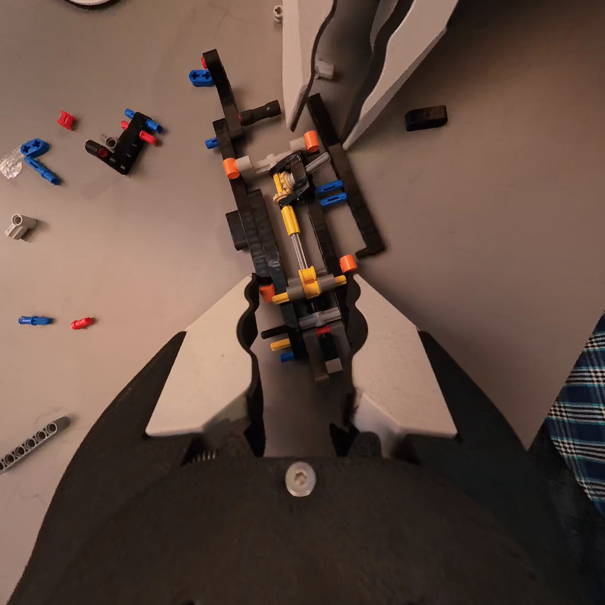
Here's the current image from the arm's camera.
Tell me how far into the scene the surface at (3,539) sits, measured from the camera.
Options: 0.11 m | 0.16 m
0.16 m
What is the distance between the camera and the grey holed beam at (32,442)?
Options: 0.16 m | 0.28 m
0.16 m
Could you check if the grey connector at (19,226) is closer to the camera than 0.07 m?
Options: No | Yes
No
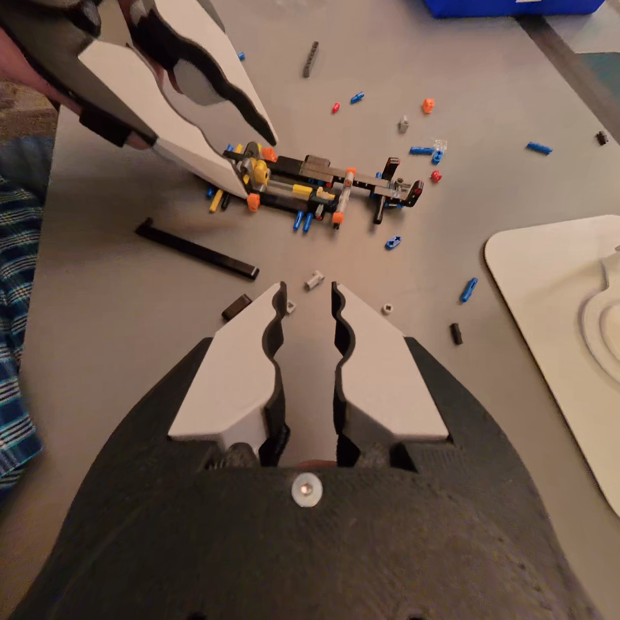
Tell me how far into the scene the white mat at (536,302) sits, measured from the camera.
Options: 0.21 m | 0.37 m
0.21 m
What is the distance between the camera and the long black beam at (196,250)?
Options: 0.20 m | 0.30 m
0.20 m
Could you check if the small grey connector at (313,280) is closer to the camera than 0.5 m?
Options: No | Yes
Yes
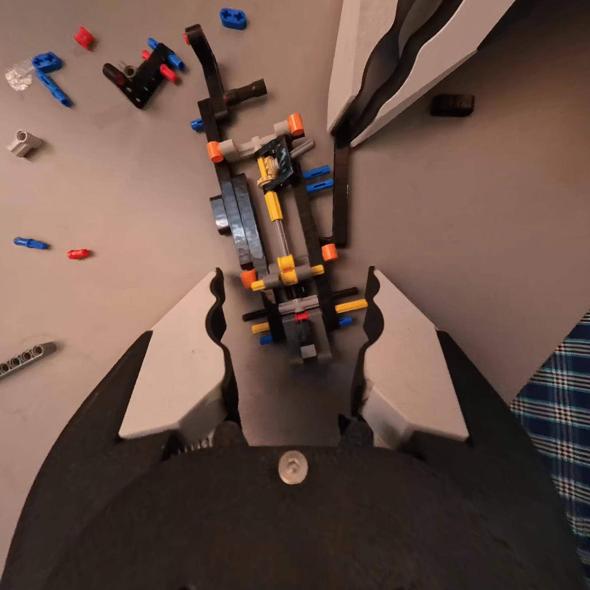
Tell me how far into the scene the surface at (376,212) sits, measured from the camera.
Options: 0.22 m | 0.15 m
0.15 m
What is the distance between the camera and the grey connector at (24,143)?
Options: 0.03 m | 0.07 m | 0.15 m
0.15 m
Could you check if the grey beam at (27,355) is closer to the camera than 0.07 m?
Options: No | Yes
No
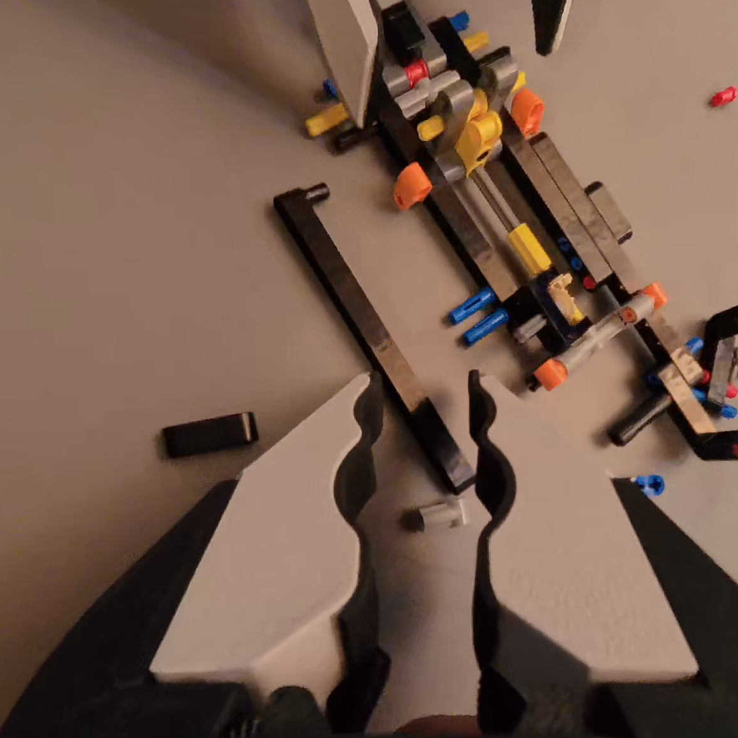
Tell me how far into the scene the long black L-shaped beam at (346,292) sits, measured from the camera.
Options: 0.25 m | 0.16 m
0.16 m
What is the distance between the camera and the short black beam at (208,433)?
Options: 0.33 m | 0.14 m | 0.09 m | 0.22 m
0.14 m
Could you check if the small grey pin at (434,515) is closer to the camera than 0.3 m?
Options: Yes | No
Yes
